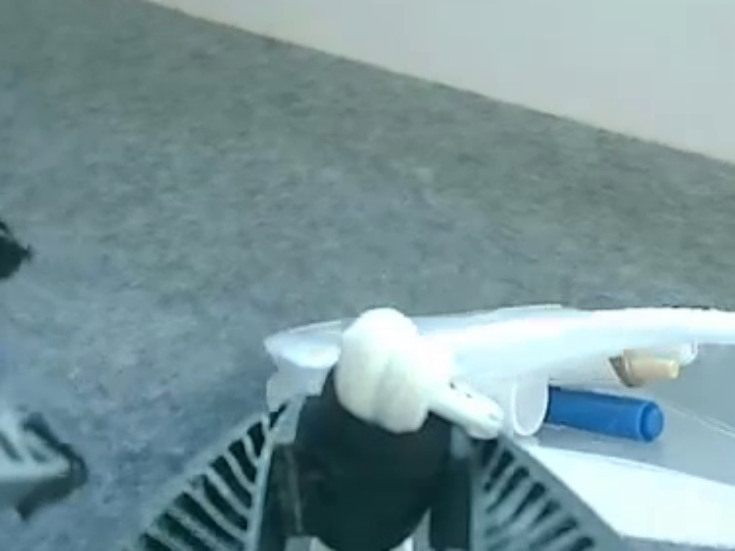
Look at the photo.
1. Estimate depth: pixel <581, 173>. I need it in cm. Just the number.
47.7
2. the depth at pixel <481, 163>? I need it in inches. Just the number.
18.7
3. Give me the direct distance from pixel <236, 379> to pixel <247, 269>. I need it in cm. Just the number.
6.5
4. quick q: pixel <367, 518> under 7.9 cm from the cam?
no
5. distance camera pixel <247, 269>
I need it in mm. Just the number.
398
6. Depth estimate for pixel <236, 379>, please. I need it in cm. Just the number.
34.9
